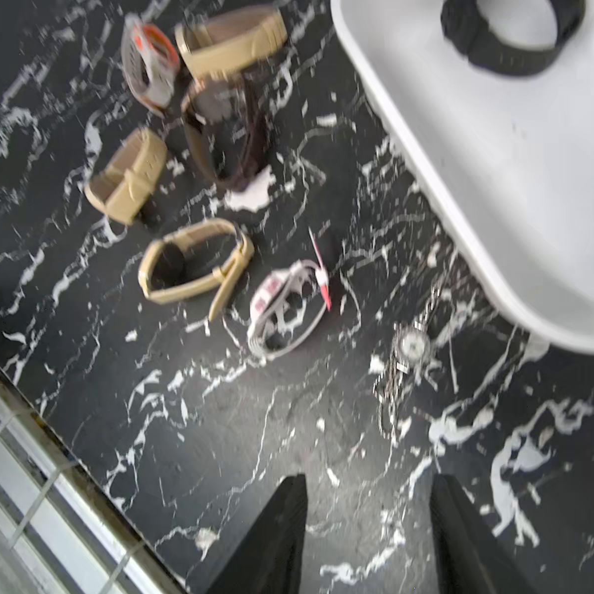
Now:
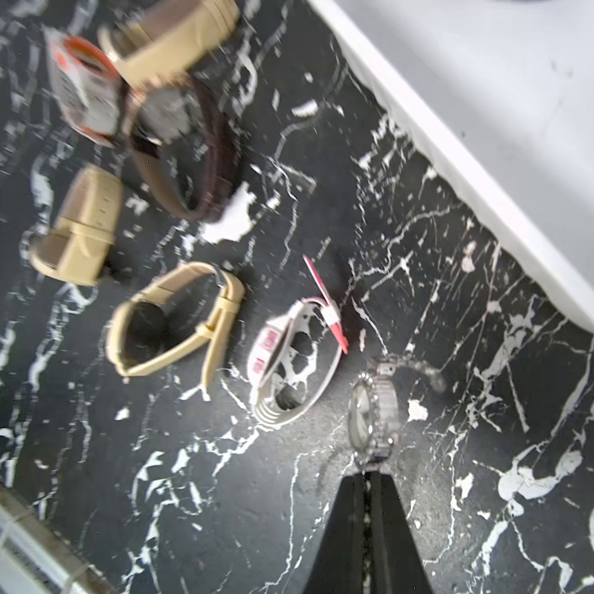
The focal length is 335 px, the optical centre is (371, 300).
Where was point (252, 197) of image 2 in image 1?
[272, 179]
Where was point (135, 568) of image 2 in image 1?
[120, 466]
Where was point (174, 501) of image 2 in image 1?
[164, 413]
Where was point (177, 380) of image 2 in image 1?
[185, 314]
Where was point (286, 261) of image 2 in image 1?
[292, 234]
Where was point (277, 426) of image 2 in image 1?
[263, 362]
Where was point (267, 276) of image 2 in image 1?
[275, 243]
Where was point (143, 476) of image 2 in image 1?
[140, 389]
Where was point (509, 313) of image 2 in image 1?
[457, 300]
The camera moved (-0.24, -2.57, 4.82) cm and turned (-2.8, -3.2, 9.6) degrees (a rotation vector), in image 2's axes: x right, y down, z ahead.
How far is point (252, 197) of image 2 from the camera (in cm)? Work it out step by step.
Same point in image 1: (272, 179)
Lens distortion: small, but non-square pixels can throw off triangulation
Depth by eye: about 19.6 cm
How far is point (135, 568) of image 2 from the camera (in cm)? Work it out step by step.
Same point in image 1: (120, 466)
Lens distortion: small, but non-square pixels can throw off triangulation
Depth by eye: about 19.8 cm
